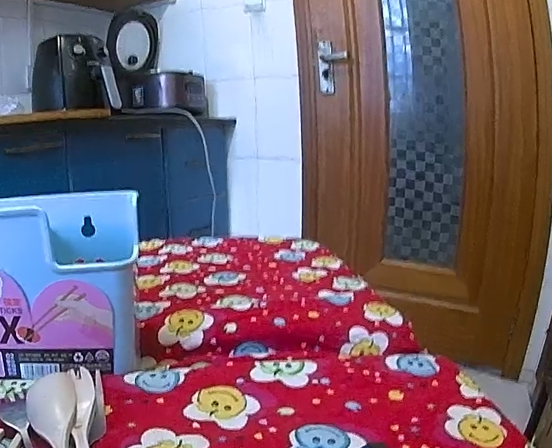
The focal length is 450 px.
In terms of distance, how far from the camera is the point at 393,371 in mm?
262

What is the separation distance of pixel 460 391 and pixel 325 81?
1.33 m

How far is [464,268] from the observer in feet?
4.61

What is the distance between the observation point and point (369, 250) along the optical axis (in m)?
1.50

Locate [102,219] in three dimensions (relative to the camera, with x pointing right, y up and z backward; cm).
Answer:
(-11.7, 0.5, -29.2)

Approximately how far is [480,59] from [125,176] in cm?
114.5

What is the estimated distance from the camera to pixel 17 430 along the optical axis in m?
0.17

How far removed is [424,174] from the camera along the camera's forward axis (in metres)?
1.41

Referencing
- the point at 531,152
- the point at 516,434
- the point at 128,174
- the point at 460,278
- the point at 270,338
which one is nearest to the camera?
the point at 516,434

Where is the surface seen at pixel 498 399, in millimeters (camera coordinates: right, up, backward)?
(754, -506, -1263)

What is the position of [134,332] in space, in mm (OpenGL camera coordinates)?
(-89, -68, -269)

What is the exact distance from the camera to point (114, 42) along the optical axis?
4.780 feet

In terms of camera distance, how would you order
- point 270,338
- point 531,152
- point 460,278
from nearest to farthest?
point 270,338 < point 531,152 < point 460,278

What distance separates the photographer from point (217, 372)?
0.25 meters

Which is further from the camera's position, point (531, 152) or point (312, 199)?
point (312, 199)

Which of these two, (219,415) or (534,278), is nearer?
(219,415)

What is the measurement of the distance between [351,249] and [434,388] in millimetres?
1283

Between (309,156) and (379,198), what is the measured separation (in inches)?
10.61

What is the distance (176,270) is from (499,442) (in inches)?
13.62

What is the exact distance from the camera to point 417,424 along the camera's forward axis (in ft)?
0.69

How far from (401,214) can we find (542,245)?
1.610 ft

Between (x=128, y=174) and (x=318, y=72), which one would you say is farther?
(x=318, y=72)

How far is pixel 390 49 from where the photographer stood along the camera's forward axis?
1.36 metres
